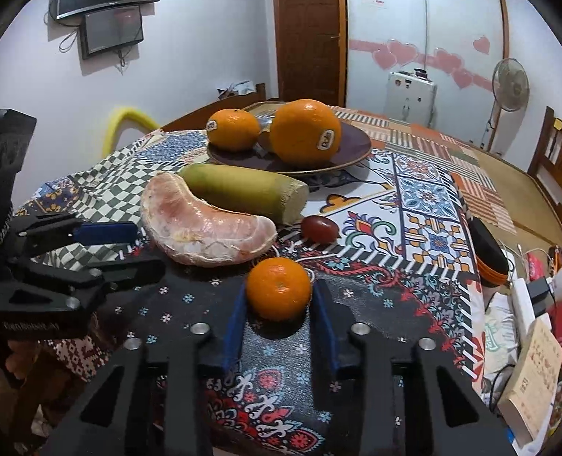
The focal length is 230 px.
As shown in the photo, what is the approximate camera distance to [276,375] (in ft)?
0.31

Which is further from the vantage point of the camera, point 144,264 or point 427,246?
point 427,246

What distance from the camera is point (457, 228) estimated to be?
161mm

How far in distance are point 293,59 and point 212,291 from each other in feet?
9.48

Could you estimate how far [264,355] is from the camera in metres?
0.10

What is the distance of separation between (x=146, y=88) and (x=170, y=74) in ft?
0.78

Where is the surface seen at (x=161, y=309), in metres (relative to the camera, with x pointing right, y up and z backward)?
(-0.072, -0.049, -0.118)

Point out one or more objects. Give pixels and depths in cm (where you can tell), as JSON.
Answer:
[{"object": "small mandarin", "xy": [279, 288], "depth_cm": 10.3}, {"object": "dark plate", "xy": [353, 151]}]

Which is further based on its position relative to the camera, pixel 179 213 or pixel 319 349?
pixel 179 213

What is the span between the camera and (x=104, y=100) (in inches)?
32.45

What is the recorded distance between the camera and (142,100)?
42.03 inches

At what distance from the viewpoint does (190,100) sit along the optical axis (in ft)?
4.79

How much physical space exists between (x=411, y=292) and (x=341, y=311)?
0.221 feet

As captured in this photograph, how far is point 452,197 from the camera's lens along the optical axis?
0.20 meters

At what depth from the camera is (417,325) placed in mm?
107

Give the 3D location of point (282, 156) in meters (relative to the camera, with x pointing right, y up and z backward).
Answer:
(0.002, 0.066, -0.200)

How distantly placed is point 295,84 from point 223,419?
9.722 feet

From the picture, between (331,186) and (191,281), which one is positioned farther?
(331,186)
